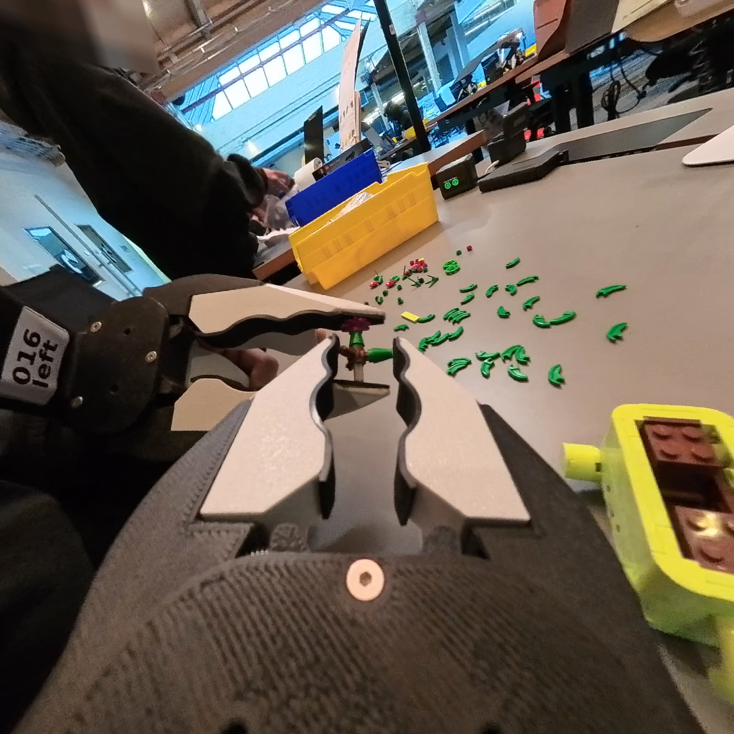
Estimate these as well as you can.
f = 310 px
Of the yellow bin seen at column 365, row 226 and the grey table seen at column 595, row 238, the one with the larger depth is the yellow bin.
In the real scene, the grey table seen at column 595, row 238 and the spot at column 52, row 209 are separated by 602 cm, point to point.
Along the depth axis, the spot at column 71, row 254 lies beyond the spot at column 327, row 421 by 370 cm.
By my estimate, the spot at column 478, row 119 is 292 cm from the camera.
The spot at column 383, row 239 is at a depth of 59 cm.
Of the spot at column 115, row 225 and the spot at column 487, row 333, the shallower in depth is the spot at column 487, row 333.
The z-distance from the camera to the spot at column 52, row 209 is 402 cm.
Between the spot at column 487, row 333 and the yellow bin seen at column 365, row 226, the distance is 39 cm.
